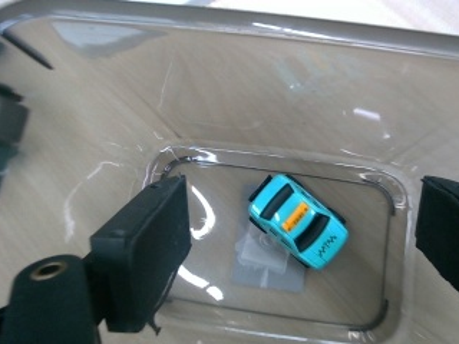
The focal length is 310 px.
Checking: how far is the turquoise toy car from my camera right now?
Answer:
Around 19.2 centimetres.
